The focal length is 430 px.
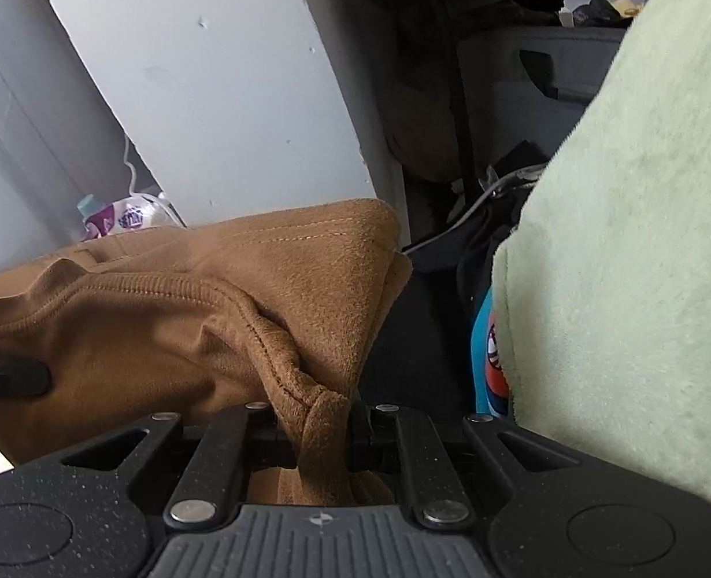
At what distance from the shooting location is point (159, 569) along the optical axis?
0.041 meters

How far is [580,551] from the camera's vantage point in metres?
0.045

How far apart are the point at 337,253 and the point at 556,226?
0.254 feet

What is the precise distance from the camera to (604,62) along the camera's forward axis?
42.3 cm

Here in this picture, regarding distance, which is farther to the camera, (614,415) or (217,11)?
(217,11)

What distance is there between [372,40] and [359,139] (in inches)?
15.85

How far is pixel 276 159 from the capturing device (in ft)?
1.424

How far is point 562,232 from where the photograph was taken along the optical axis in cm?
13.1

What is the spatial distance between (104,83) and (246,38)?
6.51 inches

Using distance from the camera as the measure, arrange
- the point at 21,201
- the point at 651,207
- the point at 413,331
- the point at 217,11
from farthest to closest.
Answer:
1. the point at 21,201
2. the point at 413,331
3. the point at 217,11
4. the point at 651,207

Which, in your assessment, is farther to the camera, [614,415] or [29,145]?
[29,145]

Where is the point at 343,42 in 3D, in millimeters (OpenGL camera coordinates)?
(-10, 276, -424)

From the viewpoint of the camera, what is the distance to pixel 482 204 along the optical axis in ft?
1.849

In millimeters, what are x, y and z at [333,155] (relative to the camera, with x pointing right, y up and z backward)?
(-22, 139, -431)

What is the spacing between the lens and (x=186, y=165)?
0.437m

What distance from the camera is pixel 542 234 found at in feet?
0.493

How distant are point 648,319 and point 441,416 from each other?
0.306 m

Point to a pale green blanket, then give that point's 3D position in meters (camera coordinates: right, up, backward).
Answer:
(647, 239), at (0.069, 0.011, -0.083)
